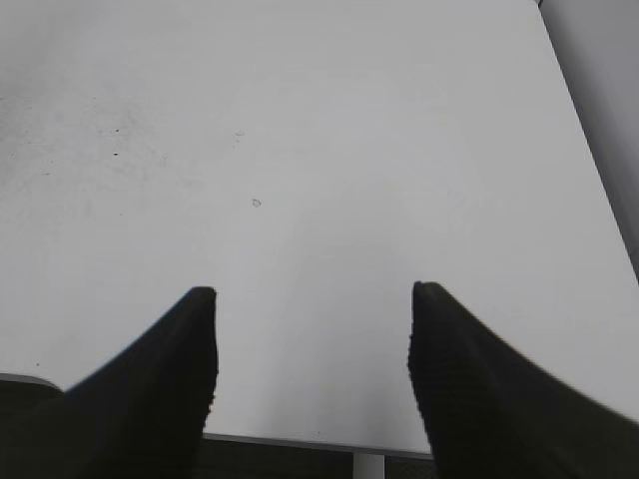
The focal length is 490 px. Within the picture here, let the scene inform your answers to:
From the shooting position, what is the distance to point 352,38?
0.55m

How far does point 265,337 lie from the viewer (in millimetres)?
341

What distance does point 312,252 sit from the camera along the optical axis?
0.39m

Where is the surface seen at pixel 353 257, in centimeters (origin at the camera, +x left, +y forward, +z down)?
(-2.5, 38.5, 2.9)

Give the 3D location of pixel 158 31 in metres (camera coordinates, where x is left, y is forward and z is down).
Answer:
(0.176, 0.531, -0.205)

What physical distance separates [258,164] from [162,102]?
0.12m

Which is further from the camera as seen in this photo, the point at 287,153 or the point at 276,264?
the point at 287,153

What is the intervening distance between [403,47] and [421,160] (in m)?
0.17

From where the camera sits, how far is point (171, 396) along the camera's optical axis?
0.09 meters

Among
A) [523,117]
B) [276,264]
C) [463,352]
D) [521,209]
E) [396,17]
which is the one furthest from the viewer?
[396,17]

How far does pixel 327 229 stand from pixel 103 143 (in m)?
0.21

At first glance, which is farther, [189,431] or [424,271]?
[424,271]

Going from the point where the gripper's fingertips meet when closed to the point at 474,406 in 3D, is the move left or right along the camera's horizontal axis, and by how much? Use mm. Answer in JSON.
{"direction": "right", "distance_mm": 26}

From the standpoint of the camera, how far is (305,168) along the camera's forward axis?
436mm

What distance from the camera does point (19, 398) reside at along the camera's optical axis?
0.31m

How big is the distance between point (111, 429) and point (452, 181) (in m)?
0.41

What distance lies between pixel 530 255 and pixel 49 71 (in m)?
0.47

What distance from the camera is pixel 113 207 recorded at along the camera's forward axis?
1.295 feet

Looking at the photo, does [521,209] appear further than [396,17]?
No

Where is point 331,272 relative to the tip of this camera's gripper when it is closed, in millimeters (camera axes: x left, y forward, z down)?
(-9, 255, 14)

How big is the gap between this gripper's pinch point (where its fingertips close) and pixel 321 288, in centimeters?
24.7

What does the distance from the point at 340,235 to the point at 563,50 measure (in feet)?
1.32

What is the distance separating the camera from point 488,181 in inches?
17.49

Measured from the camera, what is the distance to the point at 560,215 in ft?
1.40

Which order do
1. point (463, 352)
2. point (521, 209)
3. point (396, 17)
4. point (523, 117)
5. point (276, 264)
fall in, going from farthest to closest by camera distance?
1. point (396, 17)
2. point (523, 117)
3. point (521, 209)
4. point (276, 264)
5. point (463, 352)

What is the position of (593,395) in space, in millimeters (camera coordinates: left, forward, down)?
(-185, 336, 119)

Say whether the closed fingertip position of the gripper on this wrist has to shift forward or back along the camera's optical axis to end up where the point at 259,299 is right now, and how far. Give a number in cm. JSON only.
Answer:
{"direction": "forward", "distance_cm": 23.6}
